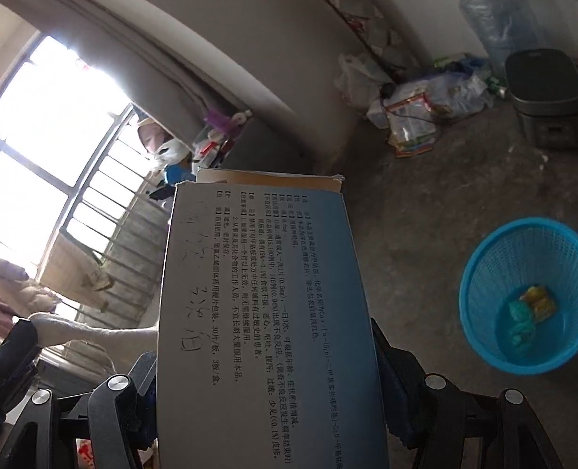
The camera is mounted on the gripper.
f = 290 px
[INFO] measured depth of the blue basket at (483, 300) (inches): 17
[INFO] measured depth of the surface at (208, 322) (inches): 3
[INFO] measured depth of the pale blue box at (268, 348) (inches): 3
